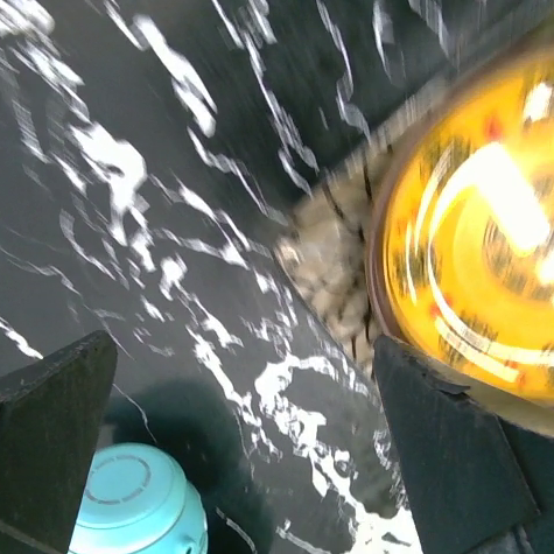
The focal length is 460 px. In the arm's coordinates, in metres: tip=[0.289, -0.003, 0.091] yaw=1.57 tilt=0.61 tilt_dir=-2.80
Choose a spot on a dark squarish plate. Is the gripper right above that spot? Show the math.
Dark squarish plate: pixel (334, 263)
Spot straight below the gripper: (286, 278)
Error right in the image ≈ 0.024 m
Error up in the image ≈ 0.015 m
Image right, in the arm's axes = (cos(yaw), sin(yaw)) = (cos(1.57), sin(1.57)) = (0.001, 1.000)
Image up, in the arm's axes = (-sin(yaw), cos(yaw)) = (-1.000, 0.001)
Move = error right × image right + error up × image up = 0.024 × (0.001, 1.000) + 0.015 × (-1.000, 0.001) = (-0.015, 0.024) m
Target = tip + move = (0.289, -0.003) + (-0.015, 0.024) = (0.274, 0.021) m
Distance to move = √((-0.015)² + 0.024²) = 0.028 m
Lined up (within 0.02 m)? 0.028 ≥ 0.02, so no
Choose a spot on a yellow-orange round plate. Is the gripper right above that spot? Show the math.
Yellow-orange round plate: pixel (507, 233)
Spot straight below the gripper: (286, 278)
Error right in the image ≈ 0.091 m
Error up in the image ≈ 0.030 m
Image right, in the arm's axes = (cos(yaw), sin(yaw)) = (cos(1.57), sin(1.57)) = (0.001, 1.000)
Image up, in the arm's axes = (-sin(yaw), cos(yaw)) = (-1.000, 0.001)
Move = error right × image right + error up × image up = 0.091 × (0.001, 1.000) + 0.030 × (-1.000, 0.001) = (-0.030, 0.091) m
Target = tip + move = (0.289, -0.003) + (-0.030, 0.091) = (0.259, 0.088) m
Distance to move = √((-0.030)² + 0.091²) = 0.096 m
Lined up (within 0.02 m)? 0.096 ≥ 0.02, so no
